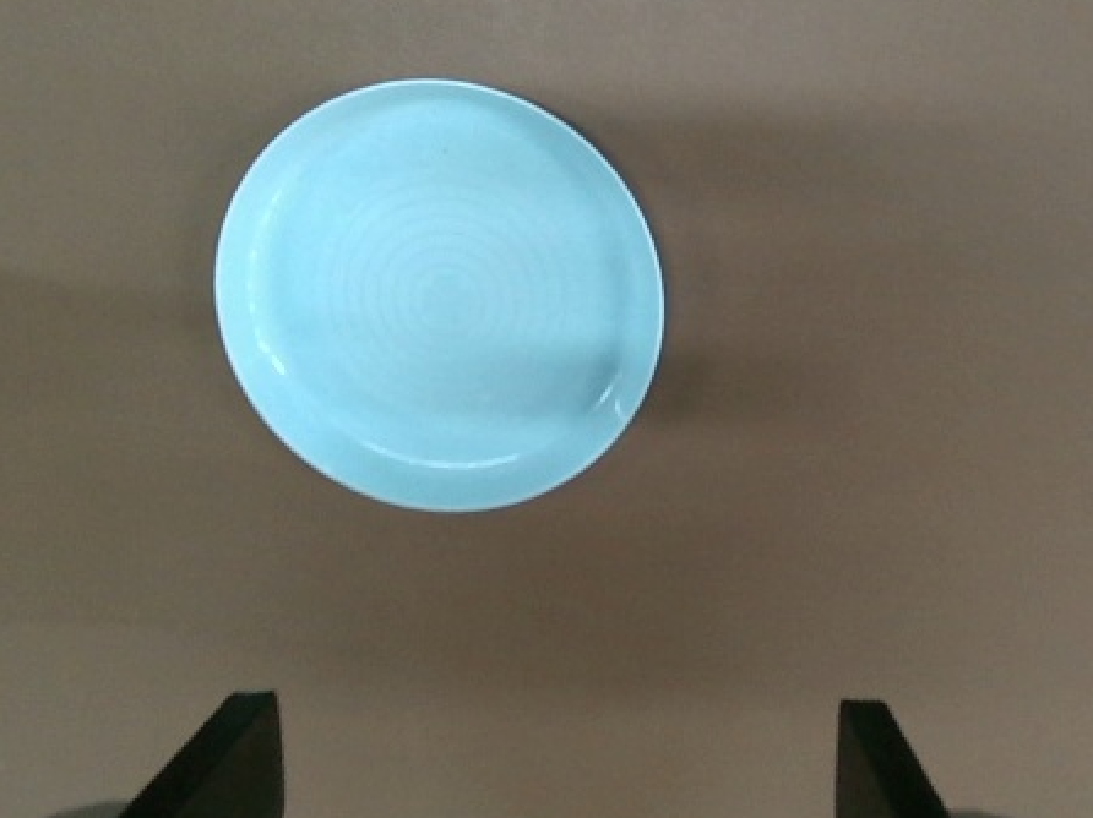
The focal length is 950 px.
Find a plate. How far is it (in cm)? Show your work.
Pixel: (442, 277)
Edge pixels: (216, 296), (662, 296)
Size in the image = 662 - 216 = 446 px
Real size ≈ 18.5 cm
Depth = focal length · real size / size in the image = 950 · 18.5 / 446 = 39.4 cm
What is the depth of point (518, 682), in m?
0.478
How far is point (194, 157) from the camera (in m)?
0.388
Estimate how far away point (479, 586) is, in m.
0.459
